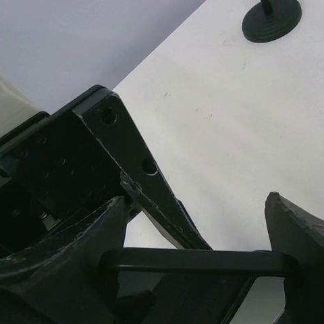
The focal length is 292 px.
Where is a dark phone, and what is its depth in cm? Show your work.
Position in the image: (199, 261)
Endpoints: (100, 261), (300, 266)
Apparent span = √((300 - 100)² + (266 - 261)²) = 200 px
Real span ≈ 6.8 cm
Distance = focal length × real span / apparent span = 292 × 6.8 / 200 = 9.9 cm
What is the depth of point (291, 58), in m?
0.47
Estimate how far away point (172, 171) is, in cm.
46.3
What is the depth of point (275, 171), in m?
0.39
